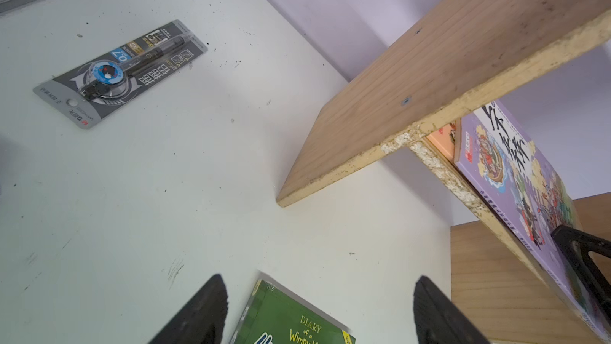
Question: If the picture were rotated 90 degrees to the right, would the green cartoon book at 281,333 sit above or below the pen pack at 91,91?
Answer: below

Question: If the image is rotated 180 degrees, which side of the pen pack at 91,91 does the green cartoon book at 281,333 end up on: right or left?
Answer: left

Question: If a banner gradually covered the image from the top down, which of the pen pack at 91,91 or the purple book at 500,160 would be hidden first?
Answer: the pen pack

